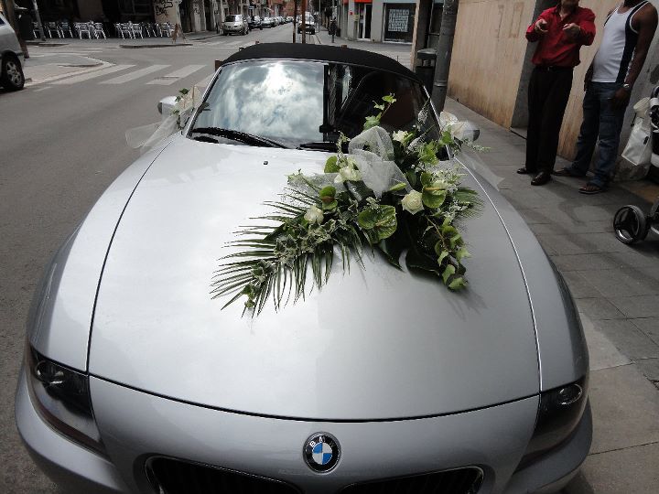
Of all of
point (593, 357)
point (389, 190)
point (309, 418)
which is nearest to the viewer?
point (309, 418)

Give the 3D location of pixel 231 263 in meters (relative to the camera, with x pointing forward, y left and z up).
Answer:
(1.59, 0.33, -0.06)

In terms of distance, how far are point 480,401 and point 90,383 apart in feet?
3.52

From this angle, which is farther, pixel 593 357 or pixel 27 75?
pixel 27 75

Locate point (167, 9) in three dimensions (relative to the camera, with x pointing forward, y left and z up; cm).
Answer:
(3872, 1338, 1967)

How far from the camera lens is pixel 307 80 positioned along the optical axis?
2795mm

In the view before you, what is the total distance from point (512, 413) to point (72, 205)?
436cm

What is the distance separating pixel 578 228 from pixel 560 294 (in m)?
3.14

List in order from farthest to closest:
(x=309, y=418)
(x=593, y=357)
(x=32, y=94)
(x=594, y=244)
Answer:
(x=32, y=94) > (x=594, y=244) > (x=593, y=357) > (x=309, y=418)

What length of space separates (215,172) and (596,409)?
2207mm

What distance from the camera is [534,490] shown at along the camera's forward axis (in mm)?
1364

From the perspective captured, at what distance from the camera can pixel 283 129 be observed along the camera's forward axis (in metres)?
2.56

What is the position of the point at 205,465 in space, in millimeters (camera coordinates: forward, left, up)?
(1190, 316, -556)

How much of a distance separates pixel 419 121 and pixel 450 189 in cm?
81

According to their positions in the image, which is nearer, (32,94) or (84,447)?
(84,447)

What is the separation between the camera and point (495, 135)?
7.80 m

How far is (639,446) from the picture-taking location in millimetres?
2154

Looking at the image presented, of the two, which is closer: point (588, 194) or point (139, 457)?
point (139, 457)

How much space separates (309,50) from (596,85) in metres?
3.40

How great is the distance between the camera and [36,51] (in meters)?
20.9

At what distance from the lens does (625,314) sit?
3.14 meters

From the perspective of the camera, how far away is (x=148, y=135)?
140 inches

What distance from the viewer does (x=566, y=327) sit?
61.6 inches
